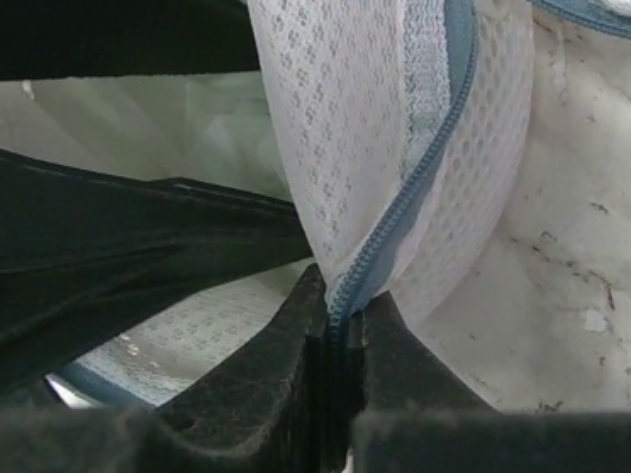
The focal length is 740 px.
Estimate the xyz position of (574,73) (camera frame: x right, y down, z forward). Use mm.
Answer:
(63, -40, 173)

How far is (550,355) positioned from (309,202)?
8.9cm

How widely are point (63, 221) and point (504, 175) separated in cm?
9.0

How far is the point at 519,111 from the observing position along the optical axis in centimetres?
15.2

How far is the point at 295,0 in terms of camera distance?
11.6 cm

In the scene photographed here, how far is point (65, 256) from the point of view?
0.377 ft

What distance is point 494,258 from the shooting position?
0.187m

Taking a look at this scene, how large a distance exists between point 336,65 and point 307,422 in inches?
2.52

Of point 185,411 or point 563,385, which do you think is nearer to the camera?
point 185,411

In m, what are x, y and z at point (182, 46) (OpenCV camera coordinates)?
(-0.029, -0.042, 0.164)

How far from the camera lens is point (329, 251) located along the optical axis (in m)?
0.122

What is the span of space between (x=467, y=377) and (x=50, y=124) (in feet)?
0.428

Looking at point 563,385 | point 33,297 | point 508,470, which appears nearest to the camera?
point 508,470

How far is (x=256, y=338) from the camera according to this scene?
0.105 meters

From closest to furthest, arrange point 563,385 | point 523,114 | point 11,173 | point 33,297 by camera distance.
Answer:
point 11,173, point 33,297, point 523,114, point 563,385

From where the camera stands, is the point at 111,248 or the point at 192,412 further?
the point at 111,248

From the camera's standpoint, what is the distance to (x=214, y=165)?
0.653 feet

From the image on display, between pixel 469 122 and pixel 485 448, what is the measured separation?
11.2 cm

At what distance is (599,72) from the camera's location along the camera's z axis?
0.170m

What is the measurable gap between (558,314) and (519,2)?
3.04 inches

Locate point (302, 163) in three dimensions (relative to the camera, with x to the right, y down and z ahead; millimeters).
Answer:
(-2, -12, 121)

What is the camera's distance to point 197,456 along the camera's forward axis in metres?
0.043

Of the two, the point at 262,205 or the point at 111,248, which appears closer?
the point at 111,248
